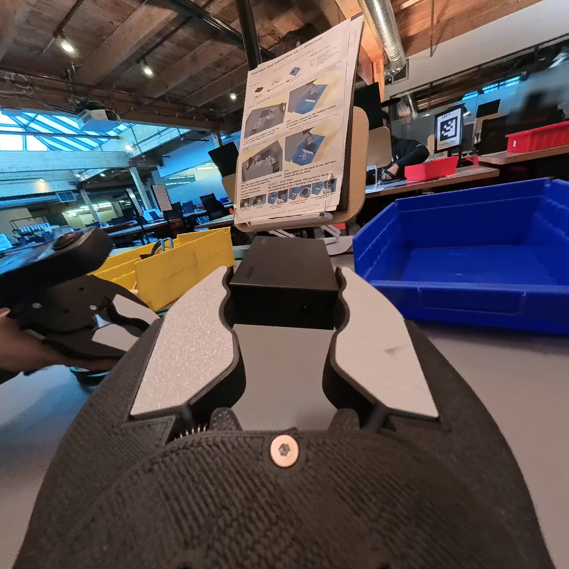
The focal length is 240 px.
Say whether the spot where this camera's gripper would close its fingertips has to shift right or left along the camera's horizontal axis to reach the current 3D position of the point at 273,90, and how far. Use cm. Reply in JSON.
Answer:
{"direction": "left", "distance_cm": 2.8}

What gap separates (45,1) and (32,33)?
0.65m

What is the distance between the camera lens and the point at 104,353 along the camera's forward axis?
23.5cm

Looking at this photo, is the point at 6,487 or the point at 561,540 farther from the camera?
the point at 6,487

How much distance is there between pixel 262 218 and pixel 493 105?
5427 millimetres

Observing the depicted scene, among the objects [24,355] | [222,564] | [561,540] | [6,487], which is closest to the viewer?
[222,564]

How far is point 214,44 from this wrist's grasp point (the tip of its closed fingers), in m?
5.88

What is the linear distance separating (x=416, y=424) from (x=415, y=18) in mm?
7002

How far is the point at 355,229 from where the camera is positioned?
3.02 meters

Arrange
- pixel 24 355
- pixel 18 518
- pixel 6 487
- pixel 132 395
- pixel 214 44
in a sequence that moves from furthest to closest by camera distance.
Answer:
pixel 214 44, pixel 24 355, pixel 6 487, pixel 18 518, pixel 132 395

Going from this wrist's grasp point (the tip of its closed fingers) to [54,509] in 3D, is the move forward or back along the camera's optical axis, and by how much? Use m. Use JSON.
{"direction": "back", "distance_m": 0.100}

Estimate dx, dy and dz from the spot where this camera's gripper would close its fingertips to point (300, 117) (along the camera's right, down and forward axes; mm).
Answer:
(37, -372, 399)

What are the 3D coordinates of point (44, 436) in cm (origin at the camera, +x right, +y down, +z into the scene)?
(-23.0, 14.6, 22.9)

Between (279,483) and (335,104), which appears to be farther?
(335,104)

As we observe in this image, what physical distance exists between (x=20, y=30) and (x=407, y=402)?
577.8 cm

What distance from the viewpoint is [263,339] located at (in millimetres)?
303

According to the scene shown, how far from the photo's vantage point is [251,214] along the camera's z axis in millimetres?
596

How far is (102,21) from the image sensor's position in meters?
3.32

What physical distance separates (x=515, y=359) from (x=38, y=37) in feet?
19.39

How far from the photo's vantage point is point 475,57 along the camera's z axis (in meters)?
4.93

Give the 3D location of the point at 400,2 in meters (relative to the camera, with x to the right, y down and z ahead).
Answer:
(1.819, -4.426, 3.743)

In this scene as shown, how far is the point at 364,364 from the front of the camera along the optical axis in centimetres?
7.3

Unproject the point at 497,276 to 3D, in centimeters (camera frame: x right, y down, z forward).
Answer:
(28.7, -1.1, 32.2)

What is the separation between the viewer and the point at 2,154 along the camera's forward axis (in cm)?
472.2

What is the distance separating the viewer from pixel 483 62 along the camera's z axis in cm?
491.0

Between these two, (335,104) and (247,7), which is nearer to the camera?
(335,104)

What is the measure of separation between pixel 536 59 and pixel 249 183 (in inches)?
300.71
